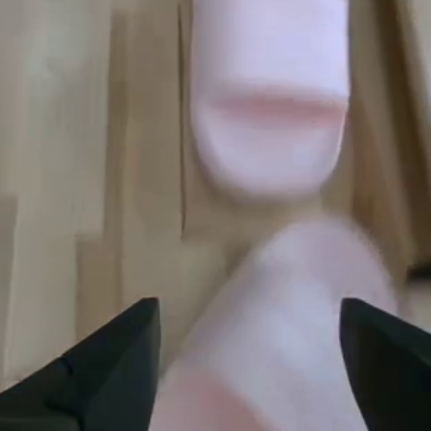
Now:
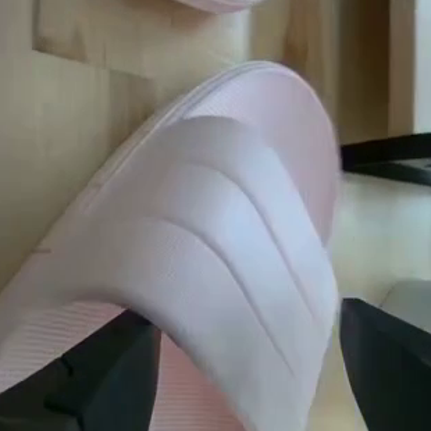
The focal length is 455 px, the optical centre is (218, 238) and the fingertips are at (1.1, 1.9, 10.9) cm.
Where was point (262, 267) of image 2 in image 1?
[296, 348]
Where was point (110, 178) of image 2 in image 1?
[209, 309]
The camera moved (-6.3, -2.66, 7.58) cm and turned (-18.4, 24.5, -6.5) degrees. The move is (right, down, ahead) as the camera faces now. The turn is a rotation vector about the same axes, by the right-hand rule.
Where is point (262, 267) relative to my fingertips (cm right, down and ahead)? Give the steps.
In image 1: (296, 348)
Lens distortion: small
With the camera's turn undone = (296, 348) rotated by (18.4, -24.5, 6.5) degrees = (93, 195)
Shift in x = 93 − 262 = -169 px
Pixels from centre = 93 − 218 = -125 px
Depth = (focal length × move right − pixels from centre × move ahead) ÷ shift = (455 × (-6.3) − (-125) × 7.58) ÷ (-169) = (-2866.5 − (-947.5)) ÷ (-169) = -1919 ÷ (-169) = 11.4 cm
Right of the camera = (x − centre x) × depth ÷ focal length = (262 − 218) × 11.4 ÷ 455 = 1.1 cm
Down from the camera = (y − centre y) × depth ÷ focal length = (267 − 238) × 11.4 ÷ 455 = 0.7 cm
From the fingertips = (right, down, depth) − fingertips = (1.1, 0.7, 11.4) − (1.1, 1.9, 10.9) = (0.0, -1.2, 0.5) cm
Between the fingers? maybe
